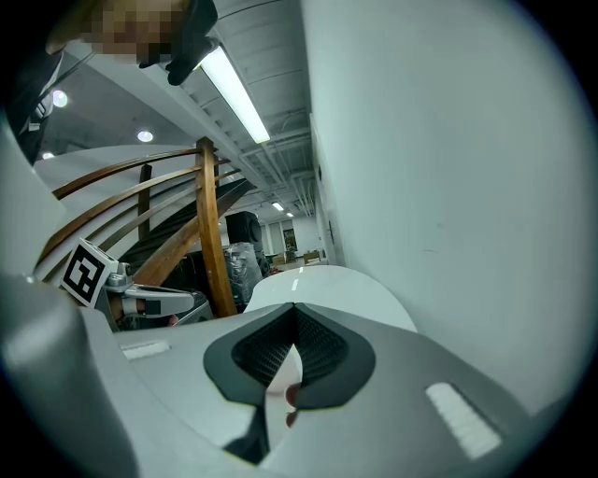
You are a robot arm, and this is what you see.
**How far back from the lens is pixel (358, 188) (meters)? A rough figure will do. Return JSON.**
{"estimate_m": 0.56}

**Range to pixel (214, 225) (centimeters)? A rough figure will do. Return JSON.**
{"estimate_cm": 130}

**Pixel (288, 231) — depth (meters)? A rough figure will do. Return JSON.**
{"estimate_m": 4.25}

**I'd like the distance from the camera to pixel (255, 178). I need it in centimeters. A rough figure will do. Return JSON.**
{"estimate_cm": 259}

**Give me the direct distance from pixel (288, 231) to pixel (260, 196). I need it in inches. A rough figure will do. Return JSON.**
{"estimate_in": 54}

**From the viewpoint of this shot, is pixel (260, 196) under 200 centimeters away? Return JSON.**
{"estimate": false}

